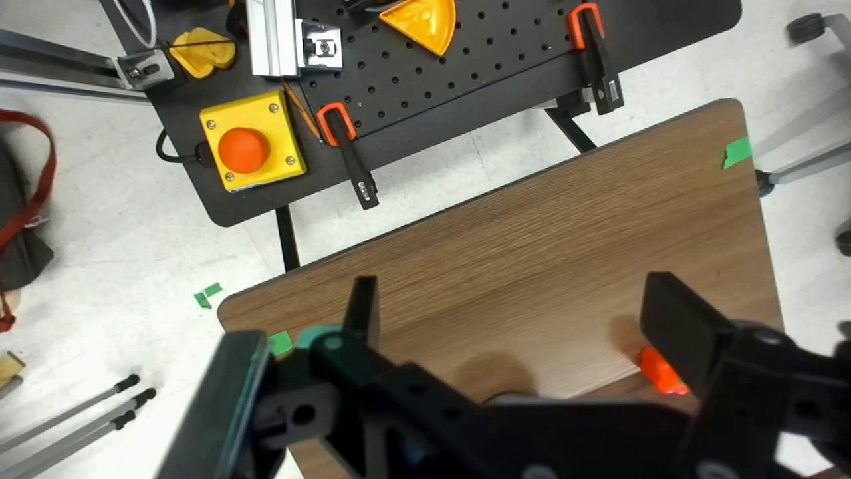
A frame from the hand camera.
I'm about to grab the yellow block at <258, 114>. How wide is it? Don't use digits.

Seven centimetres

